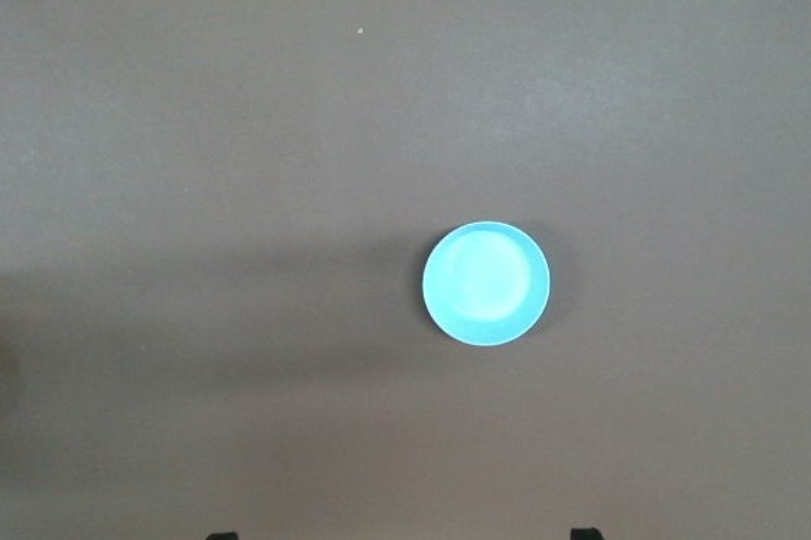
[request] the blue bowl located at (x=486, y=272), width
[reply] Roughly 4.8 inches.
